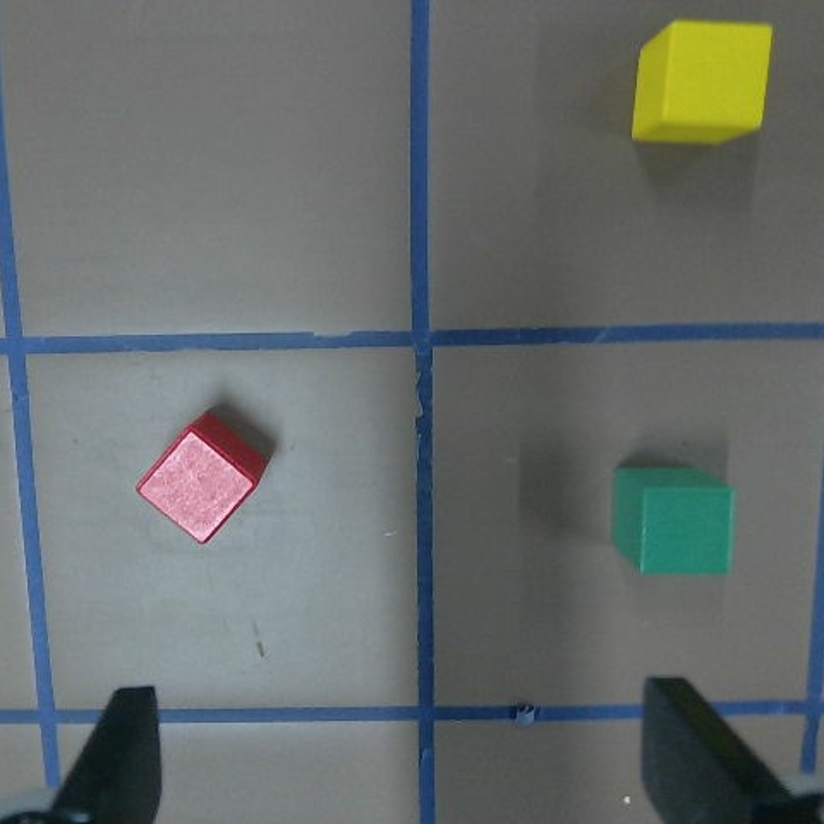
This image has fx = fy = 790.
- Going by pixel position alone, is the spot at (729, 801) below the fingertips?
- Yes
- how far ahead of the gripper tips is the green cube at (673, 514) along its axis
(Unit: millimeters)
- Approx. 249 millimeters
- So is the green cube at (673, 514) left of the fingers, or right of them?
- Right
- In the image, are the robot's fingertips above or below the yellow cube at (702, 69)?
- Below
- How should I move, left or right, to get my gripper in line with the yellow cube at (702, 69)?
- Right
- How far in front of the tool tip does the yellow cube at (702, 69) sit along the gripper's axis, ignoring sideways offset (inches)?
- Approx. 9.1 inches
